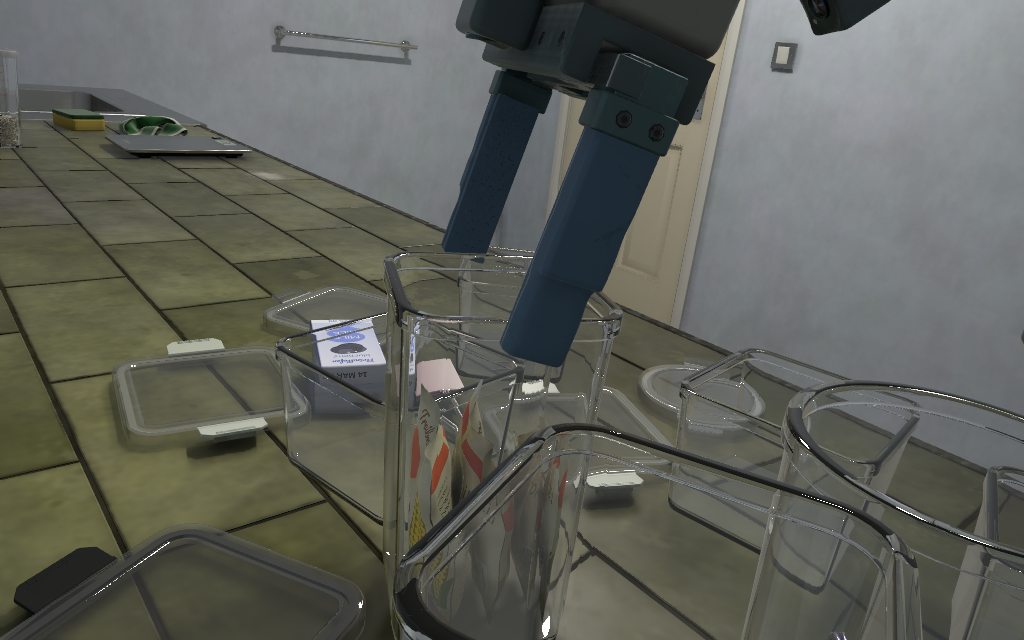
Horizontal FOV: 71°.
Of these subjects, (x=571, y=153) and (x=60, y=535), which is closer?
(x=60, y=535)

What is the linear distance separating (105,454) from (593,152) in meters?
0.349

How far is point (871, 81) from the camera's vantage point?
2.353 metres

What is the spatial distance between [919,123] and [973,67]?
7.98 inches

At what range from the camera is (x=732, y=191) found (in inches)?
110.24

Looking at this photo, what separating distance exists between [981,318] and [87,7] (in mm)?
3041

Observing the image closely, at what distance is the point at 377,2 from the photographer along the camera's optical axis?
10.036 feet

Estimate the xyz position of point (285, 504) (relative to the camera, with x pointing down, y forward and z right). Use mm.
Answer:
(98, 386, -121)

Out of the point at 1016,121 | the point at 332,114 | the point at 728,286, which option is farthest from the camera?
the point at 332,114

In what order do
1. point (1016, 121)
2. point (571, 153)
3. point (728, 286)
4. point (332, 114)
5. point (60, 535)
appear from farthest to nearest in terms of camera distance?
1. point (571, 153)
2. point (332, 114)
3. point (728, 286)
4. point (1016, 121)
5. point (60, 535)

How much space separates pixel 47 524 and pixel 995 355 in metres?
2.493

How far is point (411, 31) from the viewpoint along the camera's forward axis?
10.504 feet

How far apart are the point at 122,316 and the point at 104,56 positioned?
2373 millimetres

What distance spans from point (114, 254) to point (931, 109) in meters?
2.329

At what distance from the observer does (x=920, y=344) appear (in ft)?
7.707

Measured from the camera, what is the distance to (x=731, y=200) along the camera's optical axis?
2.809 m

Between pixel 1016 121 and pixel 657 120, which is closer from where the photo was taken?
pixel 657 120

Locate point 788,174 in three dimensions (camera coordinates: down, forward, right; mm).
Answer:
(-525, 2615, 997)

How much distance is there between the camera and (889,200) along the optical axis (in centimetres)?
236.1

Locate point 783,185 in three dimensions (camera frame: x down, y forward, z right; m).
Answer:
(-0.489, 2.636, 0.987)

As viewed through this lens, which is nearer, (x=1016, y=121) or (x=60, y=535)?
(x=60, y=535)

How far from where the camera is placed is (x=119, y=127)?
1485 millimetres

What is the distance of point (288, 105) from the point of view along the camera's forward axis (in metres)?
2.965
